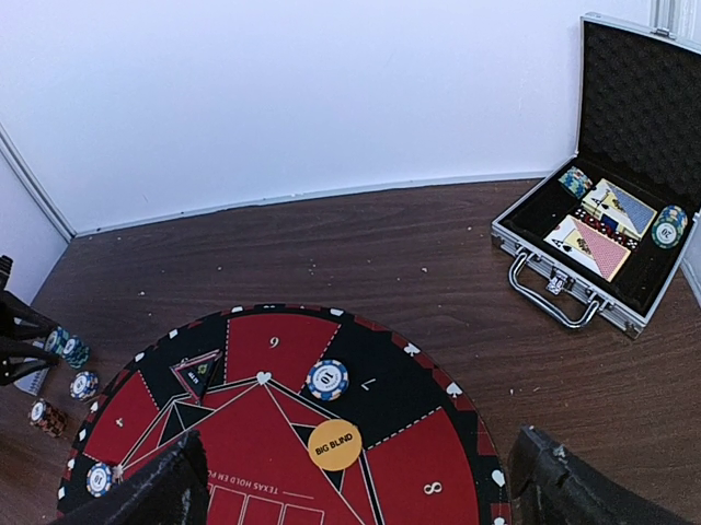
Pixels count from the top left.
The z-distance from the camera to pixel (204, 246) is 544 mm.
The camera is separated from pixel (228, 210) by 600 mm.
Pixel (204, 246) and pixel (595, 356) sit about 538 mm from each other.
The estimated depth of pixel (595, 356) from the camera is 299 mm.
